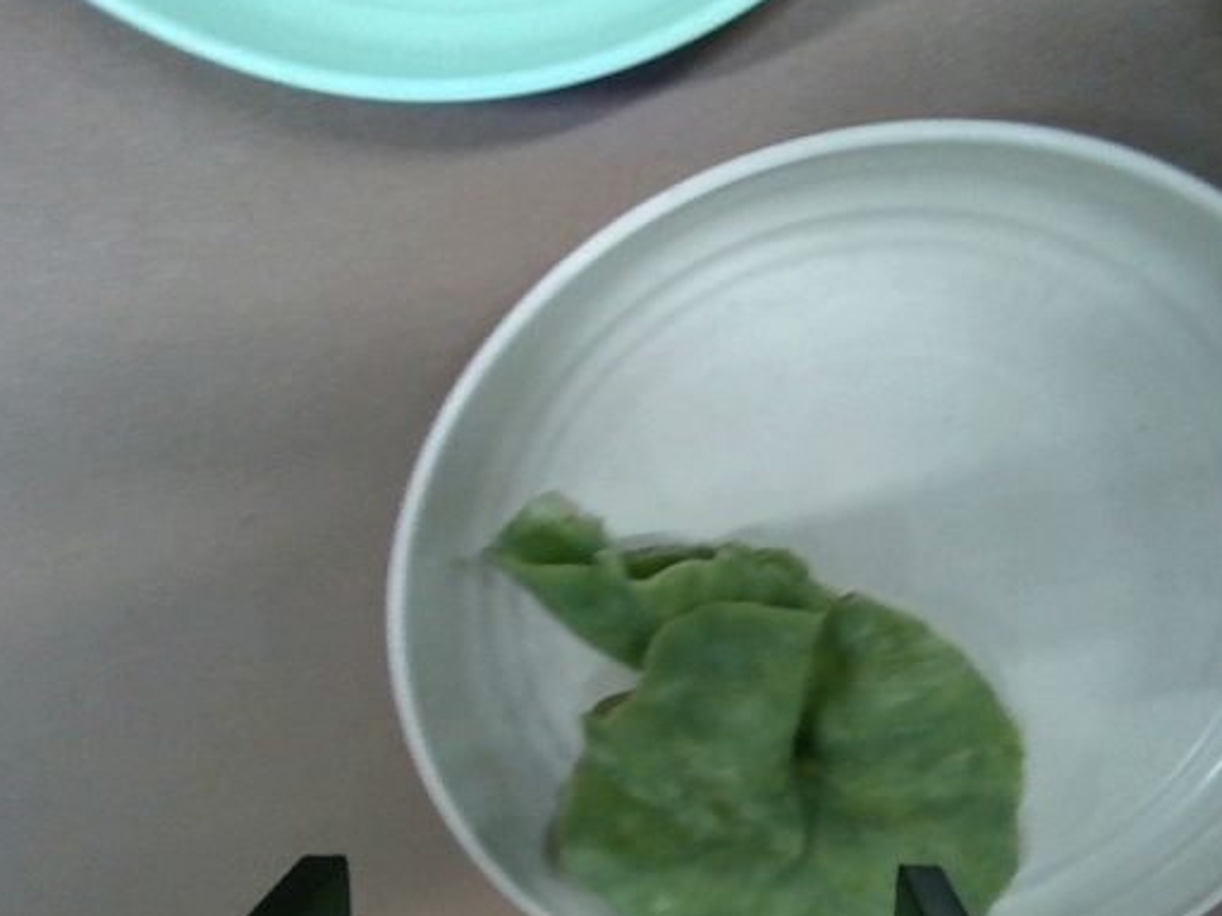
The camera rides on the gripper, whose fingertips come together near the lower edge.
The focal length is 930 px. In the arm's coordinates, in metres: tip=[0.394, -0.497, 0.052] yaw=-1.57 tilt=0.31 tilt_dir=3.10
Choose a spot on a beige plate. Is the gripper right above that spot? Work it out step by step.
Beige plate: at (1106, 333)
Where the gripper would land: (636, 767)
Error right in the picture ≈ 0.092 m
Error up in the picture ≈ 0.091 m
Picture right, in the arm's axes = (cos(yaw), sin(yaw)) = (cos(-1.57), sin(-1.57)) = (0.001, -1.000)
Picture up, in the arm's axes = (-sin(yaw), cos(yaw)) = (1.000, 0.001)
Move = error right × picture right + error up × picture up = 0.092 × (0.001, -1.000) + 0.091 × (1.000, 0.001) = (0.091, -0.092) m
Target = tip + move = (0.394, -0.497) + (0.091, -0.092) = (0.485, -0.589) m
Distance to move = √(0.091² + (-0.092)²) = 0.129 m
Lined up (within 0.02 m)? 0.129 ≥ 0.02, so no
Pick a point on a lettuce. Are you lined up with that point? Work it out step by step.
Lettuce: at (795, 788)
Where the gripper would land: (636, 767)
Error right in the picture ≈ 0.035 m
Error up in the picture ≈ -0.004 m
Picture right, in the arm's axes = (cos(yaw), sin(yaw)) = (cos(-1.57), sin(-1.57)) = (0.001, -1.000)
Picture up, in the arm's axes = (-sin(yaw), cos(yaw)) = (1.000, 0.001)
Move = error right × picture right + error up × picture up = 0.035 × (0.001, -1.000) + (-0.004) × (1.000, 0.001) = (-0.004, -0.035) m
Target = tip + move = (0.394, -0.497) + (-0.004, -0.035) = (0.390, -0.532) m
Distance to move = √((-0.004)² + (-0.035)²) = 0.035 m
Lined up (within 0.02 m)? 0.035 ≥ 0.02, so no
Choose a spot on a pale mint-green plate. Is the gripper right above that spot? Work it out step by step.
Pale mint-green plate: at (412, 22)
Where the gripper would land: (636, 767)
Error right in the picture ≈ -0.030 m
Error up in the picture ≈ 0.143 m
Picture right, in the arm's axes = (cos(yaw), sin(yaw)) = (cos(-1.57), sin(-1.57)) = (0.001, -1.000)
Picture up, in the arm's axes = (-sin(yaw), cos(yaw)) = (1.000, 0.001)
Move = error right × picture right + error up × picture up = -0.030 × (0.001, -1.000) + 0.143 × (1.000, 0.001) = (0.143, 0.030) m
Target = tip + move = (0.394, -0.497) + (0.143, 0.030) = (0.537, -0.467) m
Distance to move = √(0.143² + 0.030²) = 0.146 m
Lined up (within 0.02 m)? 0.146 ≥ 0.02, so no
